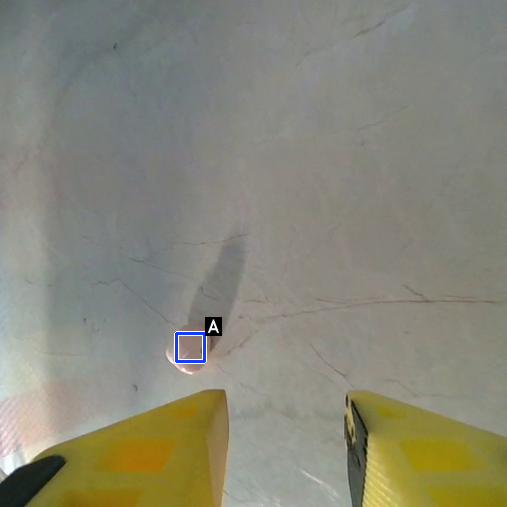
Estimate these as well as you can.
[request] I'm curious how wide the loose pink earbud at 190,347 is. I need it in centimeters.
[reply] To fit around the loose pink earbud at 190,347, the fingers should spread 1.7 centimetres.
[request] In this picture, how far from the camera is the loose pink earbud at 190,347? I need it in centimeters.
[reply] Along the camera's viewing axis, the loose pink earbud at 190,347 is 17.3 centimetres out.
